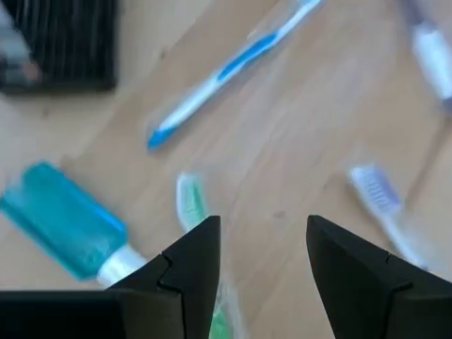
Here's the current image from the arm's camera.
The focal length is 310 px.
gripper-closest of the toothbrush at (219, 78) and the white cap at (123, 263) ... the white cap
